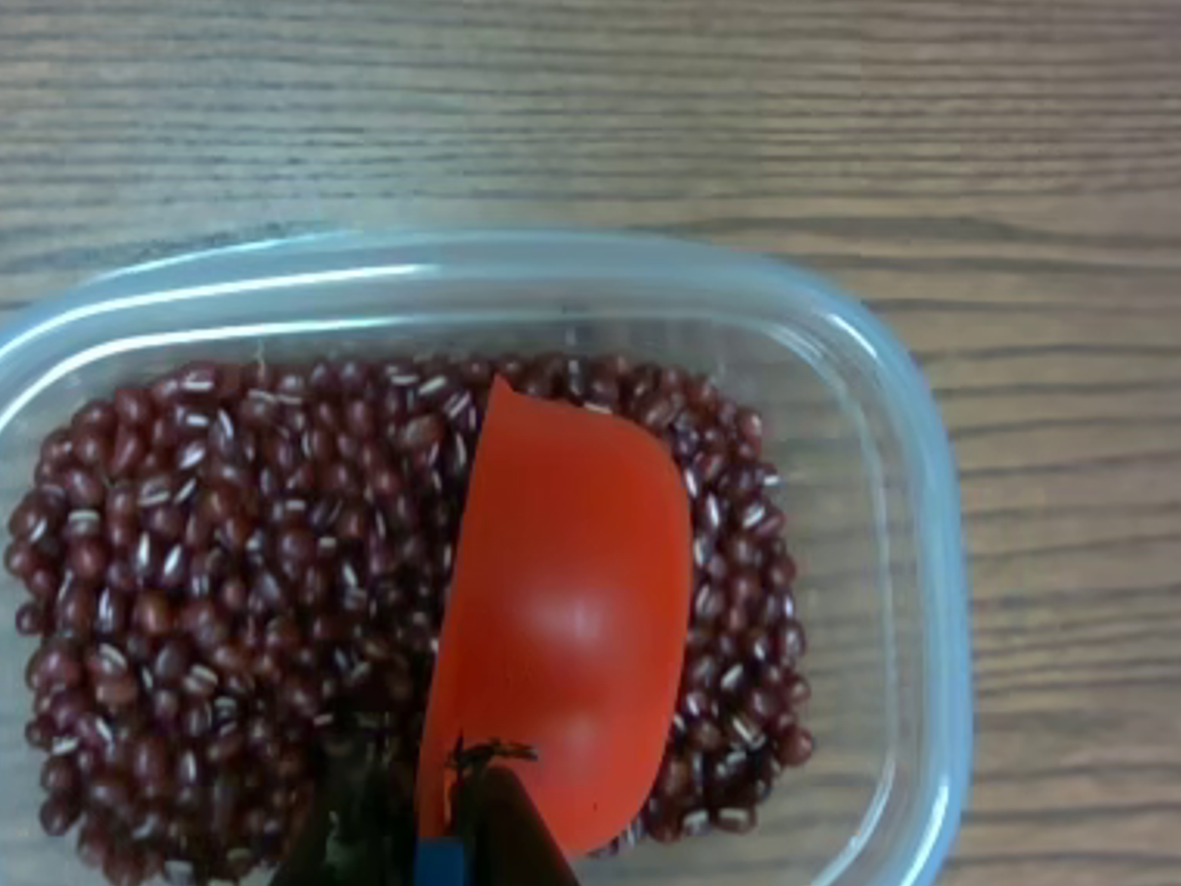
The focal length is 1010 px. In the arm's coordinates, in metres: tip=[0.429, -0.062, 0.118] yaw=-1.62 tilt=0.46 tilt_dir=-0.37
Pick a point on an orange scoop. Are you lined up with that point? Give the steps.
Orange scoop: at (570, 589)
Going straight down, the gripper lands at: (380, 648)
Error right in the image: about 0.017 m
Error up in the image: about 0.019 m
Image right, in the arm's axes = (cos(yaw), sin(yaw)) = (cos(-1.62), sin(-1.62)) = (-0.049, -0.999)
Image up, in the arm's axes = (-sin(yaw), cos(yaw)) = (0.999, -0.049)
Move = error right * image right + error up * image up = 0.017 * (-0.049, -0.999) + 0.019 * (0.999, -0.049) = (0.018, -0.018) m
Goal = tip + move = (0.429, -0.062) + (0.018, -0.018) = (0.447, -0.080) m
Distance to move = sqrt(0.018^2 + (-0.018)^2) = 0.025 m
Lined up (within 0.02 m)? 0.025 >= 0.02, so no
